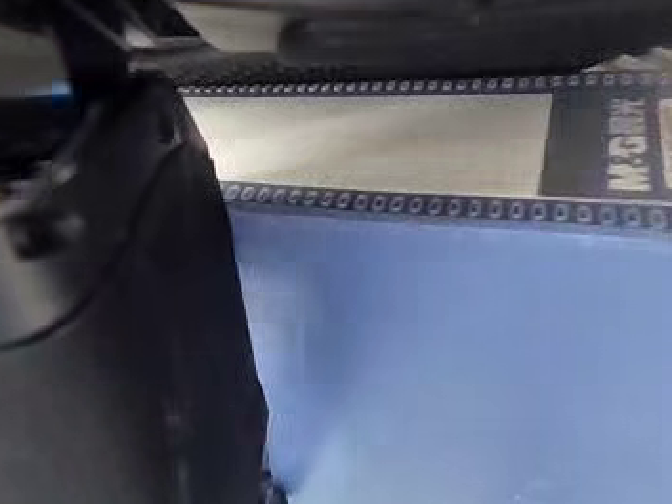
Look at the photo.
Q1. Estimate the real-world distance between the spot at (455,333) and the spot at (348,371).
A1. 1.6 centimeters

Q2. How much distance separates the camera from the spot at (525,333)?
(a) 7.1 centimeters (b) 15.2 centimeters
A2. a

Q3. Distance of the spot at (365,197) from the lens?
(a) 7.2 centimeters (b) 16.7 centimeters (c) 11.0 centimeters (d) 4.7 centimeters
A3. a

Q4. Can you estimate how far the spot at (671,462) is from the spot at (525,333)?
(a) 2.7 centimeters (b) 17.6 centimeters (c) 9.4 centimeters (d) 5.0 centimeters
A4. a

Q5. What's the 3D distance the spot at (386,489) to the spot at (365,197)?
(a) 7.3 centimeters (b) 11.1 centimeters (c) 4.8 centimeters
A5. c

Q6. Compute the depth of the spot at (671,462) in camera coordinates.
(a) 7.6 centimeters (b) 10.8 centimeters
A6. a

